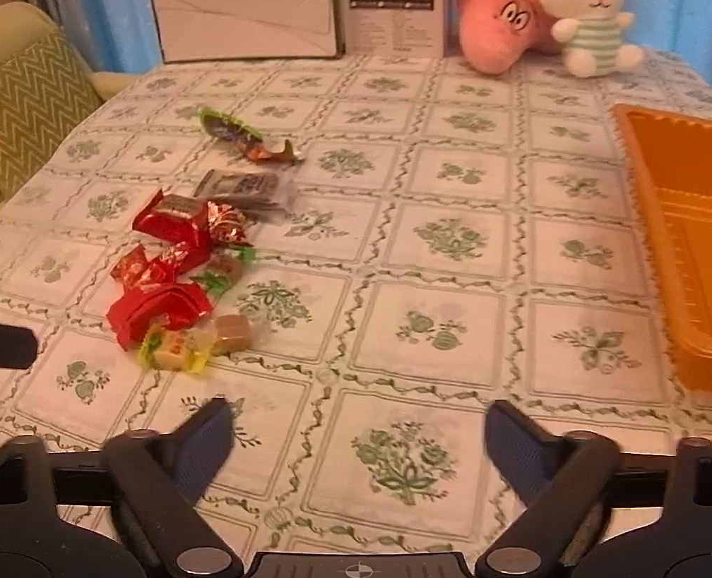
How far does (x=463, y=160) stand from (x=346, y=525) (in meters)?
0.322

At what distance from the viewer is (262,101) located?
0.557 metres

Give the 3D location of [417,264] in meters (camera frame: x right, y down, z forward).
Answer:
(0.041, -0.017, 0.354)

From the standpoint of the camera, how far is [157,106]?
0.576 meters

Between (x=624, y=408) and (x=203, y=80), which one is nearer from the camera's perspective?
(x=624, y=408)

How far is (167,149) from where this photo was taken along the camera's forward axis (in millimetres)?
502

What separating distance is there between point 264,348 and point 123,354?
0.093 metres

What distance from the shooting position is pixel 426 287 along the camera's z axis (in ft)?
1.105

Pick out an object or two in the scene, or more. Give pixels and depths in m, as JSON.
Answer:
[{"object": "pink plush", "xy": [495, 6], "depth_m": 0.568}, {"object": "white box", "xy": [246, 19], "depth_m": 0.629}, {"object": "white bunny plush", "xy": [585, 6], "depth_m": 0.516}]

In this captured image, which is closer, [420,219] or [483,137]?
[420,219]

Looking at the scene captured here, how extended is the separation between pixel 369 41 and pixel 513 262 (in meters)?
0.431

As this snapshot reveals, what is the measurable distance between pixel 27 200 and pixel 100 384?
0.911ft

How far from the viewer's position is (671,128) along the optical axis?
1.228 ft

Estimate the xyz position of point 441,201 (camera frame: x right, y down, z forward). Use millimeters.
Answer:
(66, -68, 403)

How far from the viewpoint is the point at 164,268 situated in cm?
34.9

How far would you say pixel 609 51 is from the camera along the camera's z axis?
1.785 feet

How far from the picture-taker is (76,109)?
1150 millimetres

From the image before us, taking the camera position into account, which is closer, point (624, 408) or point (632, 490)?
point (632, 490)
